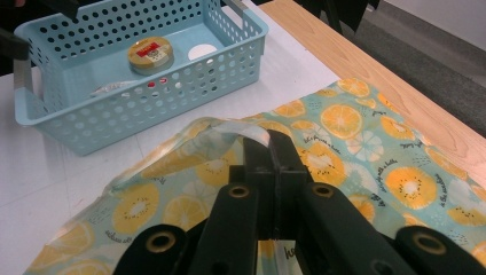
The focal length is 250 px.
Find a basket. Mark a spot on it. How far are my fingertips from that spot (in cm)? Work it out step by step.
Where the fingertips would meet: pixel (262, 152), depth ≈ 11.2 cm
Basket: pixel (79, 46), depth ≈ 40.0 cm
Ahead = object depth - fingertip depth = 40.0 - 11.2 = 28.8 cm
Right of the fingertips ≈ -27.2 cm
Down from the fingertips ≈ -15.4 cm
Total distance = √(ahead² + right² + down²) = √(28.8² + (-27.2)² + (-15.4)²) = 42.5 cm
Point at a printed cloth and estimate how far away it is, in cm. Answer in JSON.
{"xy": [365, 154], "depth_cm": 29.7}
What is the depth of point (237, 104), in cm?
35.5
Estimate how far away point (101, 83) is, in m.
0.393
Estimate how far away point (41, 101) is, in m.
0.299
